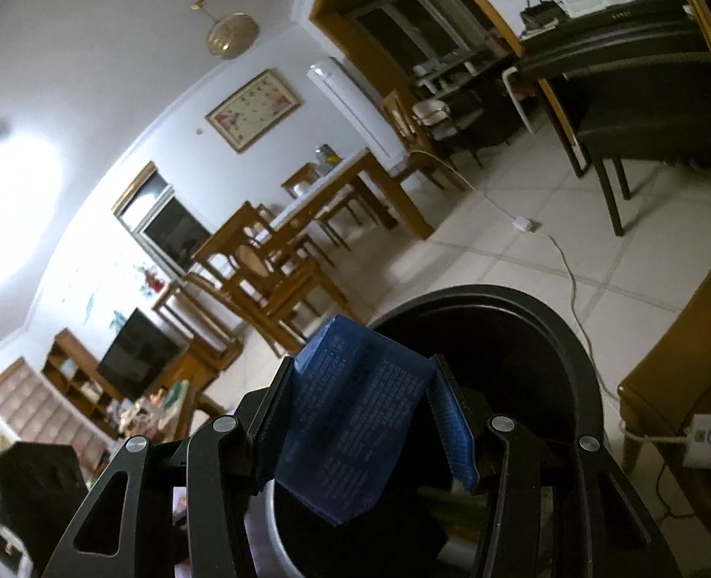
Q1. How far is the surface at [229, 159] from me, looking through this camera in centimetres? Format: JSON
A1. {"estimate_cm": 320}

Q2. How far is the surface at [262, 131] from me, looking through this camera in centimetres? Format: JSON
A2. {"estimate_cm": 321}

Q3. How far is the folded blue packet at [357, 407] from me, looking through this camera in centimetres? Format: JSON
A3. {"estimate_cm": 11}

